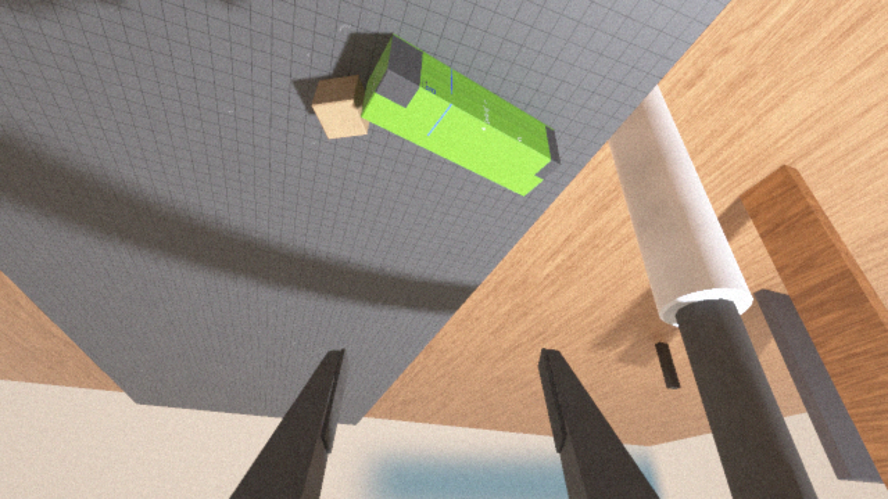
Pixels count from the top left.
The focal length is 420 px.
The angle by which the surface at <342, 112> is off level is 0°.
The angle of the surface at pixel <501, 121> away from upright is 0°.
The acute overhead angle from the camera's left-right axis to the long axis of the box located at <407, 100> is 32°.
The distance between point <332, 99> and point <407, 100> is 0.048 metres.
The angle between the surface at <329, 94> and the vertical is 0°.
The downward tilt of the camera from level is 34°.
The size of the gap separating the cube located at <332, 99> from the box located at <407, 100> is 0.004 metres.
